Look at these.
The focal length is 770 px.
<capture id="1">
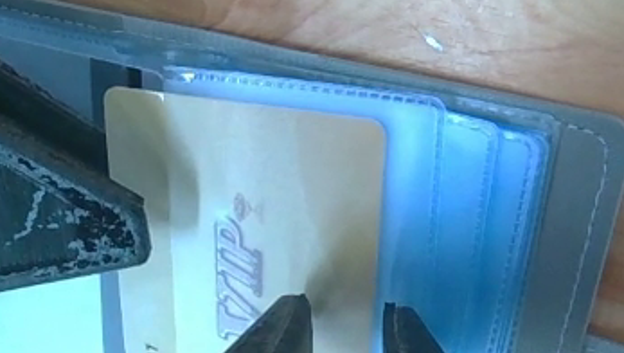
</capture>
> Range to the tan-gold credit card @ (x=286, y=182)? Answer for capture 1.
It's about 5.8 in away.
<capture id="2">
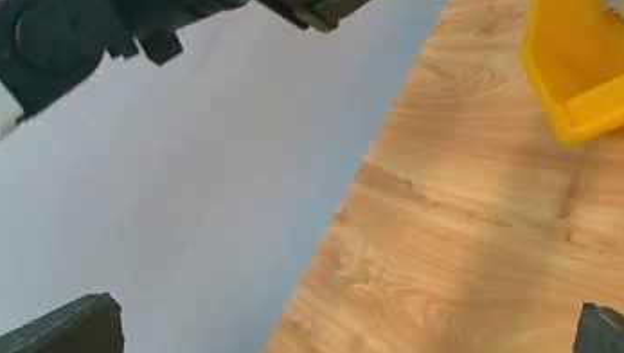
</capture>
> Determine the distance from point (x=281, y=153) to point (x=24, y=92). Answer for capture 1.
About 1.9 in apart.
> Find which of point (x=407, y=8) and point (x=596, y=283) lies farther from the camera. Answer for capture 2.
Farther: point (x=407, y=8)
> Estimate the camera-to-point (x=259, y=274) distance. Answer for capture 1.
It's about 6.1 in away.
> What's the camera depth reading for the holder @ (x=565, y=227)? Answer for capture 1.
Estimated at 5.1 in.
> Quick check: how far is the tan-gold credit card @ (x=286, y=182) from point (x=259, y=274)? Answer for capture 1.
roughly 0.8 in
